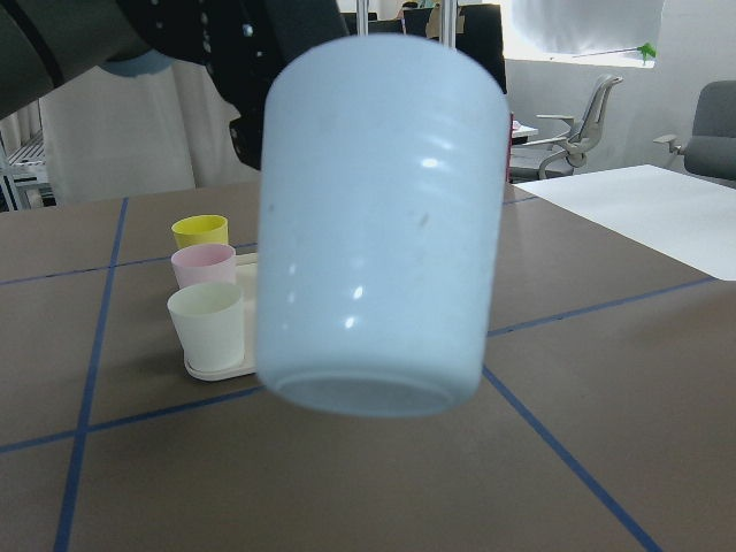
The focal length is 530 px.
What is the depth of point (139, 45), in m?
0.309
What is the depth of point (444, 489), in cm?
42.4
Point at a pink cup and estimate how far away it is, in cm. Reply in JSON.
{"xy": [200, 263], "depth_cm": 67.9}
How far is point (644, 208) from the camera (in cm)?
129.0
